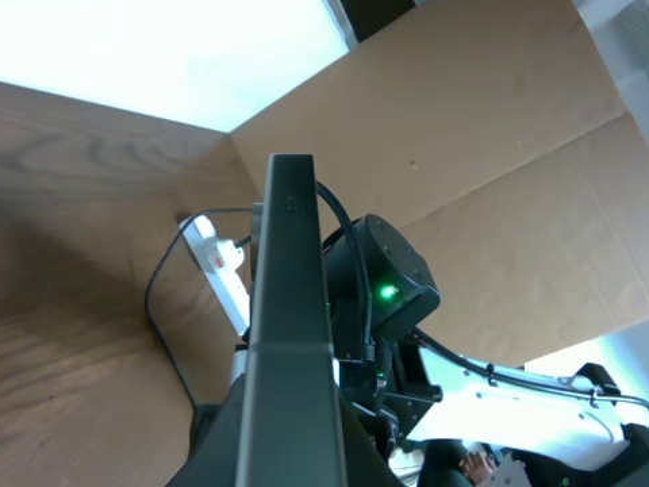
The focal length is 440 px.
1. When you look at this picture and think about how far things are from the camera, which would you say is nearer, the point at <317, 146> or the point at <8, 256>?
point at <8, 256>
2. When you look at this picture and think about how far things are from the camera, which would you say is nearer, the point at <173, 99> or the point at <206, 163>?
point at <173, 99>
3. When you look at this picture and think about how far things are from the camera, which would you say is nearer, the point at <241, 91> or the point at <80, 292>?
point at <80, 292>
4. How far into the scene is the point at <360, 66>, counting from the camera in centimeters?
97.3
5. Not the pixel distance, the real one: how far is the point at <241, 91> from the point at <206, 163> in centimeters?
16.4
